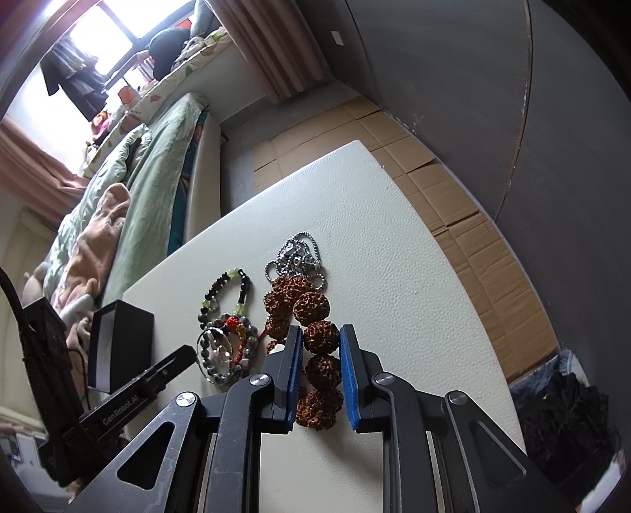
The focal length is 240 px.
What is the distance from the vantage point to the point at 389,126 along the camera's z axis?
0.859 m

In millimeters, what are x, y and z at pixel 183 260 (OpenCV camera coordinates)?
(-174, -15, 277)

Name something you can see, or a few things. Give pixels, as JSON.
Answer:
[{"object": "large seed bracelet", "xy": [302, 300]}]

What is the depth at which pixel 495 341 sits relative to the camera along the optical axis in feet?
1.465

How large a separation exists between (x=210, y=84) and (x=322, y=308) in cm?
168.5

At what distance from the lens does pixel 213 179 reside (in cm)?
91.4

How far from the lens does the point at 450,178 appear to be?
661mm

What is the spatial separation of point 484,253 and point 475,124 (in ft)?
1.106

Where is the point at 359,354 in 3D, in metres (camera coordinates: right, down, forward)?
(0.016, 0.033, 0.093)

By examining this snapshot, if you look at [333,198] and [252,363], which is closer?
[252,363]

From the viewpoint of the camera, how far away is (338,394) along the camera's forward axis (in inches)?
4.49

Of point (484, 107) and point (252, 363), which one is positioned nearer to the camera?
point (252, 363)

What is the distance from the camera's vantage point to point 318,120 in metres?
1.058

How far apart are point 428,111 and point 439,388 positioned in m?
0.782

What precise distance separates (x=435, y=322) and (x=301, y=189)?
17.7cm

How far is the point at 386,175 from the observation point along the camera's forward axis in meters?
0.202

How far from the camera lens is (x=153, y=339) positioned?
0.811 feet

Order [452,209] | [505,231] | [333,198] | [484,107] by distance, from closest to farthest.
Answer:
[333,198]
[484,107]
[505,231]
[452,209]
